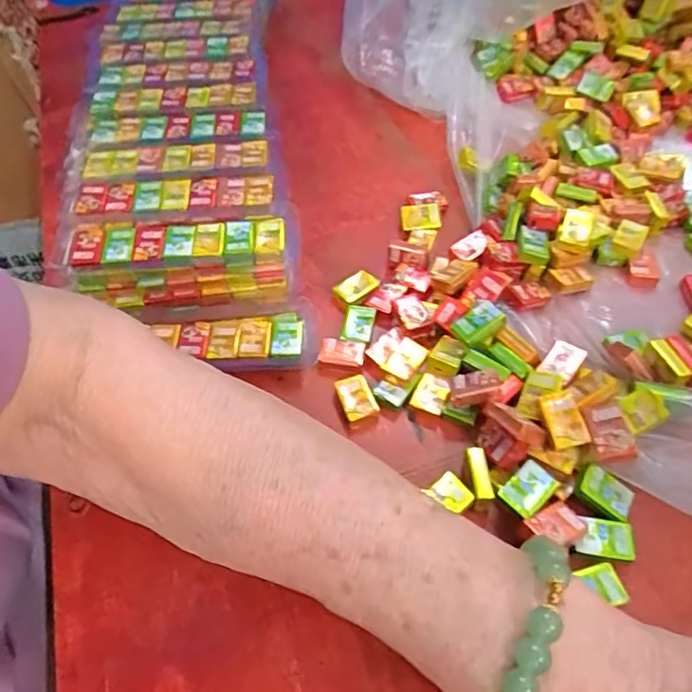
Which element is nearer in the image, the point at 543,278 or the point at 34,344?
the point at 34,344

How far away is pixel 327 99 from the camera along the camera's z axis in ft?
1.605

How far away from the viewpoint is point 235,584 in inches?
9.59

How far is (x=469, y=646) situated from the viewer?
16.8 centimetres

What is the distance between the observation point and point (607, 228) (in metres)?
0.347

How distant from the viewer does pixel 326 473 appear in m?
0.194

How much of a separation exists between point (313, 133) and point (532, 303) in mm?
244

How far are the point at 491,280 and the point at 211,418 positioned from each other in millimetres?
188

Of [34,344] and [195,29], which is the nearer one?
[34,344]

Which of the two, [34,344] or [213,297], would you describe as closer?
[34,344]

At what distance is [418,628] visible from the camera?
0.173 metres

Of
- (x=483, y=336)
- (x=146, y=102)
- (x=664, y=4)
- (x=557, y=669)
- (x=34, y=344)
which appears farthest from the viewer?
(x=664, y=4)

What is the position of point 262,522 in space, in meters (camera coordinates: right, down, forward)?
(-0.028, 0.060, 0.187)

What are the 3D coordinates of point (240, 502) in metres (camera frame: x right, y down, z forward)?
(-0.036, 0.054, 0.189)

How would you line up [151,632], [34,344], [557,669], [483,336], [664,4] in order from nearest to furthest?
[557,669]
[34,344]
[151,632]
[483,336]
[664,4]

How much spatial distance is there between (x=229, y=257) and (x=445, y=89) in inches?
10.26

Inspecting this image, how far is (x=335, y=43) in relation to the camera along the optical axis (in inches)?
21.14

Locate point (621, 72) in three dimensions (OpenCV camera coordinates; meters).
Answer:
(0.231, -0.229, 0.463)

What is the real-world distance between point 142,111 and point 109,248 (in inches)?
5.54

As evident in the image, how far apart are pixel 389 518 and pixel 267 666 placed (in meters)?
0.092

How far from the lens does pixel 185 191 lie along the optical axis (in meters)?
0.340

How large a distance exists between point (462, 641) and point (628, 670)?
0.051 m

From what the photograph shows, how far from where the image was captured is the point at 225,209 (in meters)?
0.333
